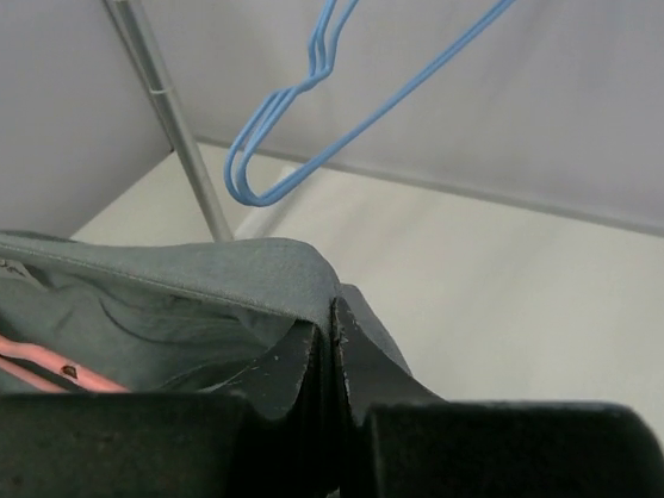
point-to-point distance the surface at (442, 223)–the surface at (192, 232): 14in.
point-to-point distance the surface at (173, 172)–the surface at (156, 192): 2in.
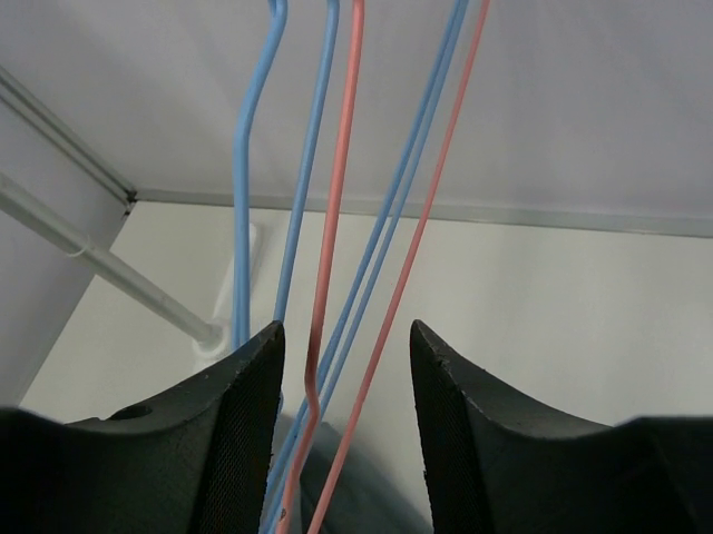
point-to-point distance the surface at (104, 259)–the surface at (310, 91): 11in.
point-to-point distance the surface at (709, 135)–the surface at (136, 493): 21in.
